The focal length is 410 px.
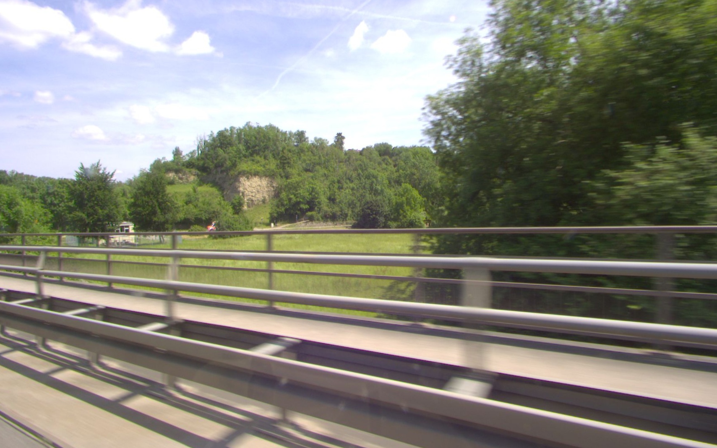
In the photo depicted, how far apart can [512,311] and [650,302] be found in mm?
3016

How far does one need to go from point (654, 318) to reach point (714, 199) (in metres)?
2.68

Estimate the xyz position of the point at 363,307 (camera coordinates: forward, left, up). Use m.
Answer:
(25.23, -0.26, -4.96)

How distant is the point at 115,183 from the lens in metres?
66.9

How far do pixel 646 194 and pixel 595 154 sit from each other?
9.34 feet

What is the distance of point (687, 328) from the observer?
23.2 feet

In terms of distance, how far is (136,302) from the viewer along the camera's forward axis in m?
7.32

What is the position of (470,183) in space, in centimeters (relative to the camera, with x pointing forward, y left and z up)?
(1565, -418, 147)

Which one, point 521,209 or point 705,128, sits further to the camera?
point 521,209

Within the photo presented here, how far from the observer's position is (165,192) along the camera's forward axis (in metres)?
73.3

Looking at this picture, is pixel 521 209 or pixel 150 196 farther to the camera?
pixel 150 196

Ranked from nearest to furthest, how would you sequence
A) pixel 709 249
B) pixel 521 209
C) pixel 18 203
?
pixel 709 249 < pixel 521 209 < pixel 18 203

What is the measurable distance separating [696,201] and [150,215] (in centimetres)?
7790

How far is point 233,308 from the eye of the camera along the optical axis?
24.9m

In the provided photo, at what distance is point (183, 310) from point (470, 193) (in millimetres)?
10230

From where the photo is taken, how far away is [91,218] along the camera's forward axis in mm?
61320

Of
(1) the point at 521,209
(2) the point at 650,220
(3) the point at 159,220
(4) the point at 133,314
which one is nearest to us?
(4) the point at 133,314

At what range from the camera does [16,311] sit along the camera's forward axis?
172 inches

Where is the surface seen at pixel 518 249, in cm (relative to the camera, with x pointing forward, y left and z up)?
(1024, -392, -61)

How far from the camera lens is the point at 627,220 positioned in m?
8.14

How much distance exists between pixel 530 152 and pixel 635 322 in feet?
17.8

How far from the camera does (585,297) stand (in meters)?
8.57

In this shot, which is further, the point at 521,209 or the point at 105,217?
the point at 105,217
